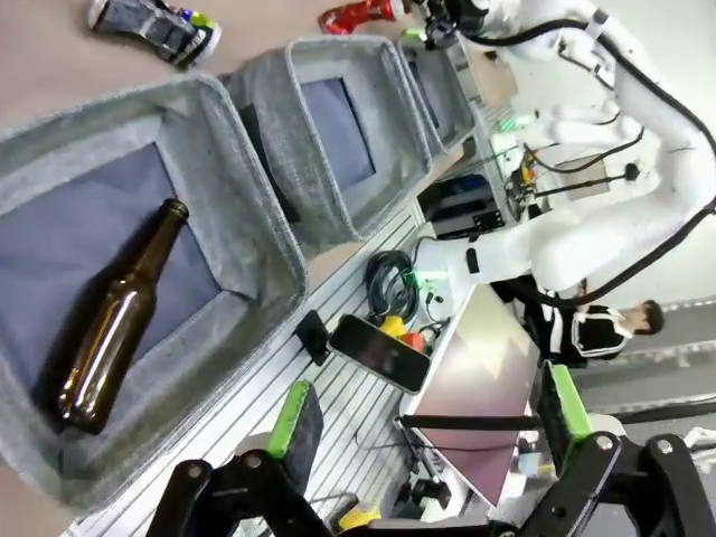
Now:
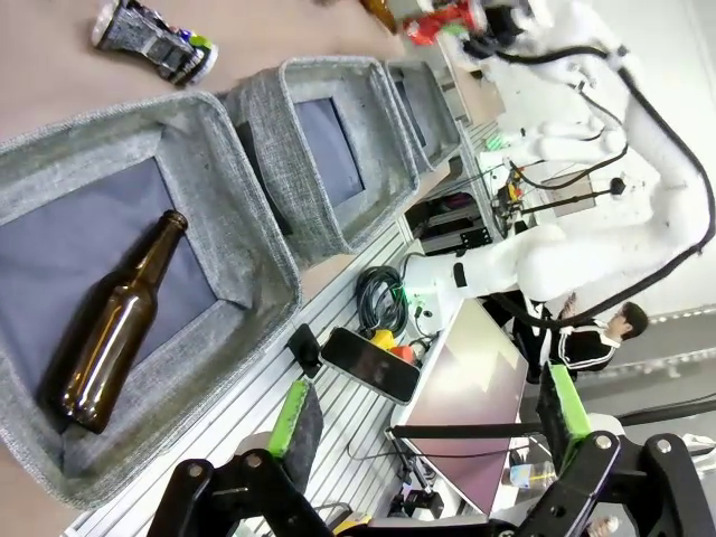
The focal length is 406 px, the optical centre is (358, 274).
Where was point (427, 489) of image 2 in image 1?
[435, 478]
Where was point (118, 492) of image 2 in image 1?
[116, 497]
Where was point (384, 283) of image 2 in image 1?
[395, 268]
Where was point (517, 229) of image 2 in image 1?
[530, 213]
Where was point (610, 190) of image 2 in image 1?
[624, 176]
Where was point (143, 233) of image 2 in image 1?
[142, 223]
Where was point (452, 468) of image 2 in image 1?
[460, 459]
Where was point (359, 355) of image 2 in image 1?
[368, 343]
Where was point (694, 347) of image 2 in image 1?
[704, 337]
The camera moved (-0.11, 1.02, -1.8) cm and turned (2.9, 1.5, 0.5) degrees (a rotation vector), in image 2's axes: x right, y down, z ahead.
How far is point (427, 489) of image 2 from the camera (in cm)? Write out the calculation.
Match in image 1: (435, 478)
Lens distortion: too large to triangulate
Depth by eye ~ 75.6 cm
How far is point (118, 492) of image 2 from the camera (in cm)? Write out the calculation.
Match in image 1: (116, 497)
Lens distortion: too large to triangulate
Depth by eye ~ 20.0 cm
